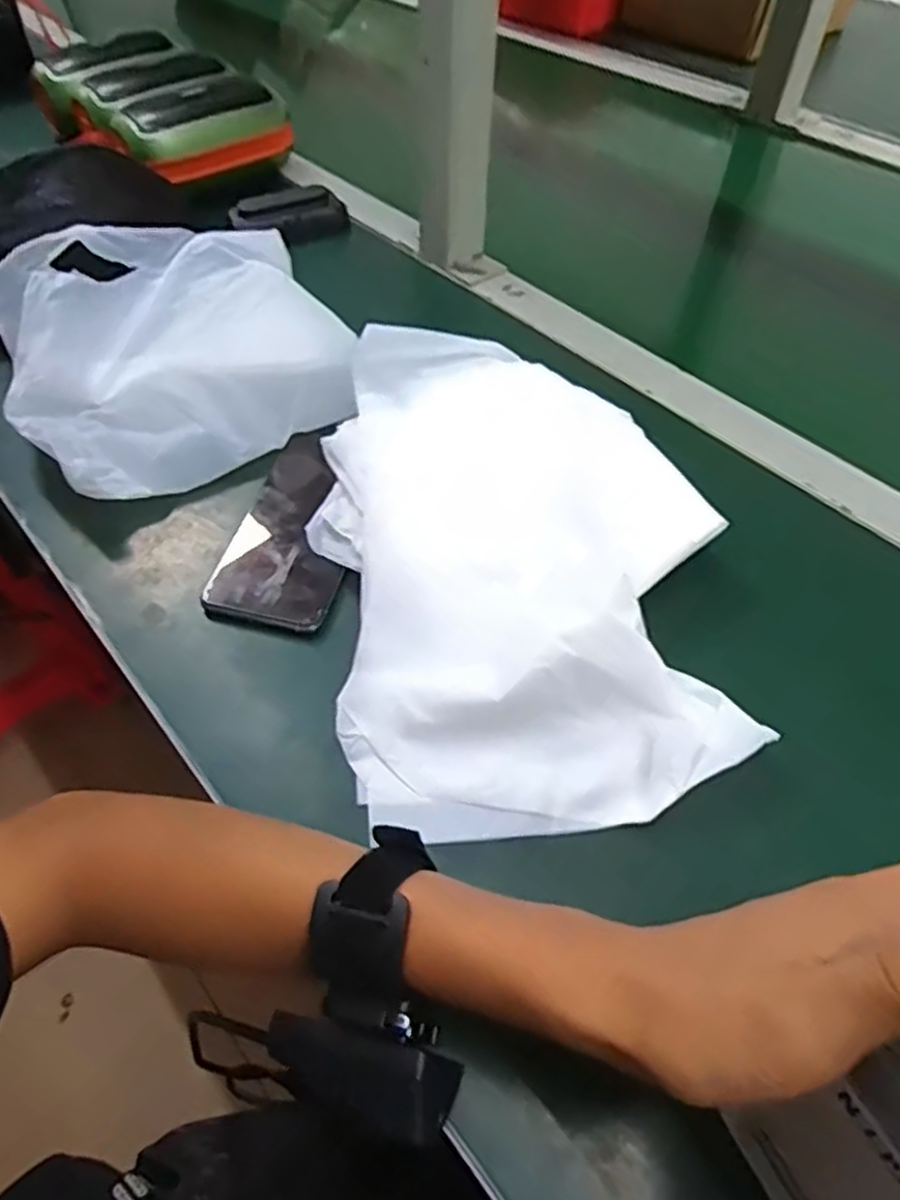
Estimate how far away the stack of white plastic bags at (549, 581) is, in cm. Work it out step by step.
Opposite edges: (496, 341), (496, 840)
Actual size ≈ 27.3 cm
Apparent size = 840 - 341 = 499 px
Focal length ≈ 740 px
Distance from the camera = focal length × actual size / apparent size = 740 × 27.3 / 499 = 40.5 cm
